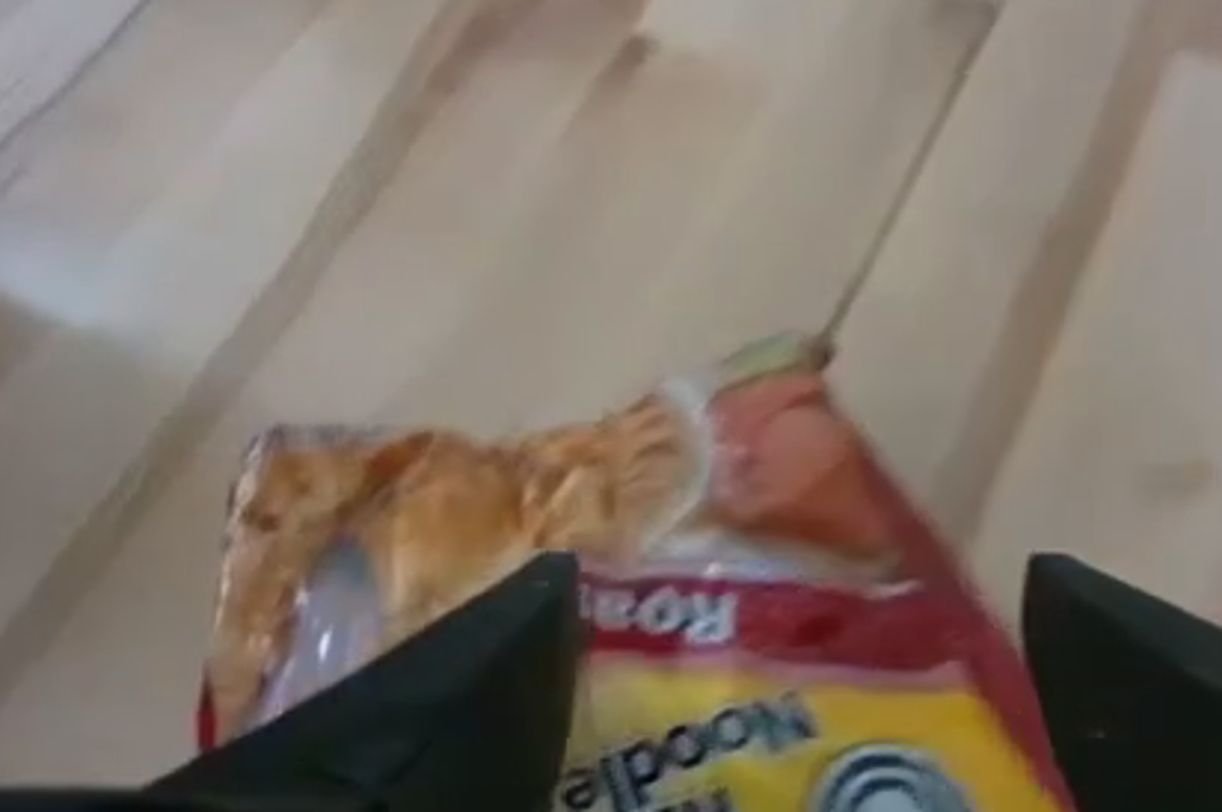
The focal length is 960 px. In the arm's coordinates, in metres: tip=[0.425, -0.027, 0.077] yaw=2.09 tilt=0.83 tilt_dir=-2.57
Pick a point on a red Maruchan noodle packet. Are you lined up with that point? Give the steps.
Red Maruchan noodle packet: pixel (651, 686)
Spot straight below the gripper: (801, 658)
Offset right in the picture ≈ -0.021 m
Offset up in the picture ≈ -0.004 m
Picture right, in the arm's axes = (cos(yaw), sin(yaw)) = (cos(2.09), sin(2.09)) = (-0.496, 0.868)
Picture up, in the arm's axes = (-sin(yaw), cos(yaw)) = (-0.868, -0.496)
Move = offset right * picture right + offset up * picture up = -0.021 * (-0.496, 0.868) + (-0.004) * (-0.868, -0.496) = (0.014, -0.016) m
Goal = tip + move = (0.425, -0.027) + (0.014, -0.016) = (0.439, -0.043) m
Distance to move = sqrt(0.014^2 + (-0.016)^2) = 0.021 m
Lined up (within 0.02 m)? 0.021 >= 0.02, so no
